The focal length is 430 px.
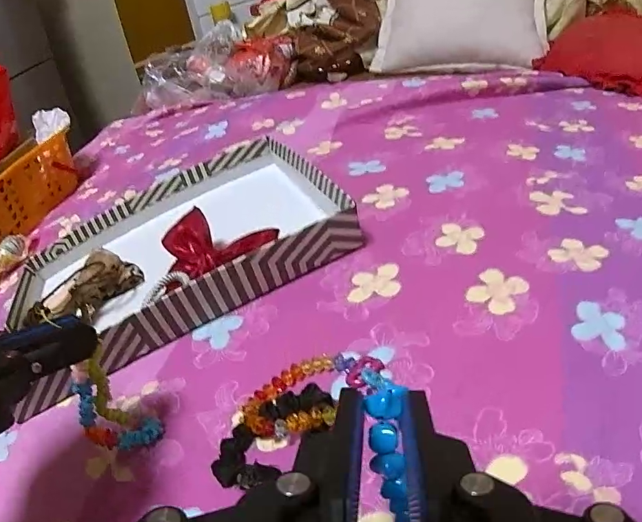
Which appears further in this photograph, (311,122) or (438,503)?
(311,122)

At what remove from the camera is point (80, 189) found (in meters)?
0.703

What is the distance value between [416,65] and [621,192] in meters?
0.695

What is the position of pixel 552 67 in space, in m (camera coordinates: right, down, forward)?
(0.431, -0.387, 0.664)

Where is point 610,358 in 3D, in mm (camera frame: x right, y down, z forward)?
(161, 53, 190)

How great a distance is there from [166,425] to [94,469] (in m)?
0.061

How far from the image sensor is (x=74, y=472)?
0.218 m

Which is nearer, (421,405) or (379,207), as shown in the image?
(421,405)

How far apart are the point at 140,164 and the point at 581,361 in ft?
2.333

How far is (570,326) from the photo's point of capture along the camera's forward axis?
0.713ft

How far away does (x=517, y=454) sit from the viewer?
0.168 meters

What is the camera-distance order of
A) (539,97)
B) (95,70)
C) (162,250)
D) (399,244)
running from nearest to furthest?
(399,244), (162,250), (539,97), (95,70)

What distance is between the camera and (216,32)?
42.15 inches

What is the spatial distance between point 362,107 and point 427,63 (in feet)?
1.426

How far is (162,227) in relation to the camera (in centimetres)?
44.5

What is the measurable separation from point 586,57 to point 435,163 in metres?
0.478

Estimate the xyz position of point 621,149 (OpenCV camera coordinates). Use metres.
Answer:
(0.330, -0.135, 0.373)

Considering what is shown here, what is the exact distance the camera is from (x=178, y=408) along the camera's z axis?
244mm

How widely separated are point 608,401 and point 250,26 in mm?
1231

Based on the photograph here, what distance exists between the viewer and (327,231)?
306 mm

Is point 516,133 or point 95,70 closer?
point 516,133

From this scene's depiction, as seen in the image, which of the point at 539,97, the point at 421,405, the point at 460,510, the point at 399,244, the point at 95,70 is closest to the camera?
the point at 460,510

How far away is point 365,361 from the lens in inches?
9.31
